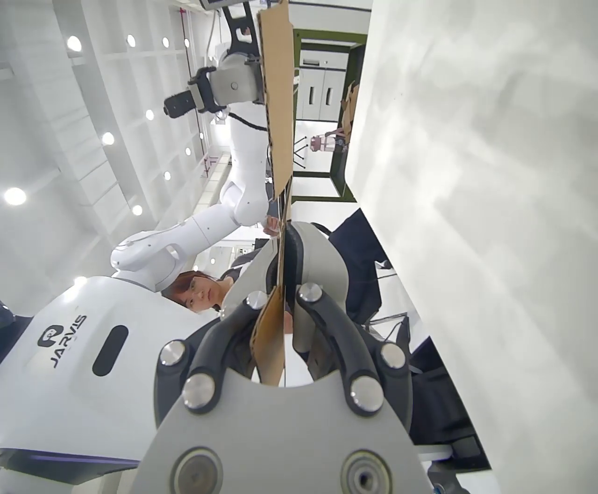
**Question:** Give me the difference in range between the surface at (164, 83) and the surface at (64, 88), the first being farther. Give it in metres. Number only.
**Answer:** 1.86

**Question:** Give me the difference in range between the surface at (118, 21) and the surface at (67, 18), the first being farther. Give it in metres. Number only.
**Answer:** 0.76

**Question:** Give me the difference in range between the surface at (373, 224) and the surface at (463, 82), the first being farther. Give it in metres. Number only.
**Answer:** 0.25

**Question:** What's the depth to the surface at (167, 49) (metres)? Number only.
**Answer:** 5.12

**Question:** Estimate how far the surface at (164, 83) lies from the surface at (64, 88) in the physical scene. Give it in metres. Number only.
**Answer:** 2.34

**Question:** how far is it the surface at (67, 18) to the surface at (118, 21)
Give it in metres. Number only.
**Answer:** 1.00

